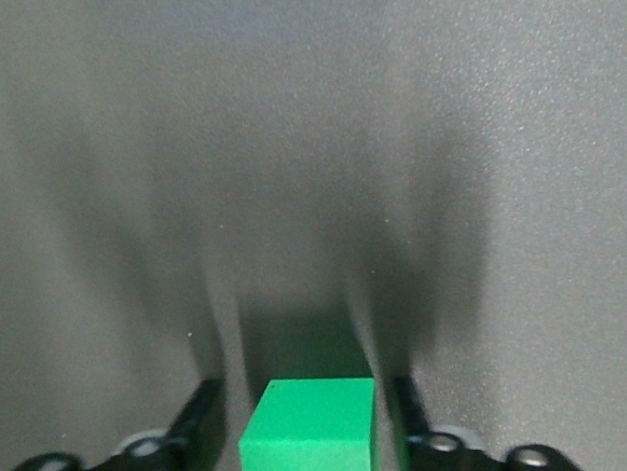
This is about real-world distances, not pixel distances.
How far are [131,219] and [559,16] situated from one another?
0.423 ft

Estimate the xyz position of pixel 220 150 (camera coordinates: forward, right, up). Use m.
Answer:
(0.138, -0.026, 0.024)

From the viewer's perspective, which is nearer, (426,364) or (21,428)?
(426,364)

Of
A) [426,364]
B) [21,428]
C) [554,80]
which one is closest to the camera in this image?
[554,80]

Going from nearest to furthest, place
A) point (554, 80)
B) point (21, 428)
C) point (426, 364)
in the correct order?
point (554, 80)
point (426, 364)
point (21, 428)

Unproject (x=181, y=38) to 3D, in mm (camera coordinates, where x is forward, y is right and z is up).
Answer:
(133, -36, 54)

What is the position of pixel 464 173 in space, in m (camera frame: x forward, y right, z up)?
(0.129, 0.041, 0.017)

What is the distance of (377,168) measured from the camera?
13.2 cm

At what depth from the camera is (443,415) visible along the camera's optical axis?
0.473ft

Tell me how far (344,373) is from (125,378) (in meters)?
0.071

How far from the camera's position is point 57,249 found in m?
0.151

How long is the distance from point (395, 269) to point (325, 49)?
0.063 metres

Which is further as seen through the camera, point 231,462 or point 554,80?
point 231,462

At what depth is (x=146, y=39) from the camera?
13.4 cm

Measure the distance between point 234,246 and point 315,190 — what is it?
29 mm

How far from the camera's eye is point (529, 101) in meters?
0.123

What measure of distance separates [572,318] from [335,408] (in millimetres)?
71

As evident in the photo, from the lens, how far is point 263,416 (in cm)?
13.2

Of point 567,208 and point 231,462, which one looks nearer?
point 567,208

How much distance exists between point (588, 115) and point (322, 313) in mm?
90

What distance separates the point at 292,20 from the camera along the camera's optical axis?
0.419 ft

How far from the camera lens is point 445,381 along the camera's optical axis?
0.465ft

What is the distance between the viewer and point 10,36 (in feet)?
0.458
